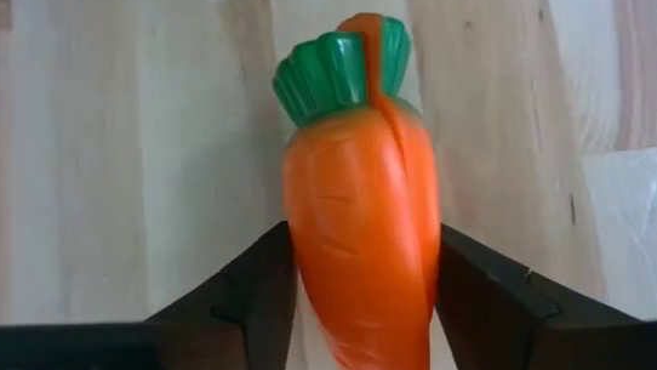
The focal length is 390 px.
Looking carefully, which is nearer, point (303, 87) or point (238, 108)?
point (303, 87)

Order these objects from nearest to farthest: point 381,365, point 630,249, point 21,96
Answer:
point 381,365
point 630,249
point 21,96

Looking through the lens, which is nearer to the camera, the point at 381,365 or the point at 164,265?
the point at 381,365

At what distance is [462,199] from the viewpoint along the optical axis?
0.12 metres

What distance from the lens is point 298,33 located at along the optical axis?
0.13 metres

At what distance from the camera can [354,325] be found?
8.6 cm

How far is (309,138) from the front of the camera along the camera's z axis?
8.4 centimetres

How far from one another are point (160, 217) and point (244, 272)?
0.06 metres

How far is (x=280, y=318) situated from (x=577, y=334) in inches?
2.06

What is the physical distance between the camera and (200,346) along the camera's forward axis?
0.04 m

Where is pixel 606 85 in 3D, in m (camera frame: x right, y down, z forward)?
(0.084, -0.030, 0.115)

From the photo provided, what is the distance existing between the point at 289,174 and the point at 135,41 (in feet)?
0.28

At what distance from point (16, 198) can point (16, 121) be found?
0.085 ft

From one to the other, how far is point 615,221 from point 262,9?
0.13m

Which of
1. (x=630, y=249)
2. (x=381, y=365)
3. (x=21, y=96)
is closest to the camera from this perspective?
(x=381, y=365)

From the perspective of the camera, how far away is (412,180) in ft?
0.27

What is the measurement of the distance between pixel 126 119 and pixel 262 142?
4.6cm

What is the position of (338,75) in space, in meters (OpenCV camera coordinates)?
(0.002, -0.024, 0.086)

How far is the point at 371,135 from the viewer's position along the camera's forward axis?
80 mm

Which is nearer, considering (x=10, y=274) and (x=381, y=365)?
(x=381, y=365)

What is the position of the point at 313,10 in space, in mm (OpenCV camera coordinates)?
(-5, -57, 126)

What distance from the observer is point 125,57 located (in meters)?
0.13

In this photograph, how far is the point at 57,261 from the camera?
4.96 inches
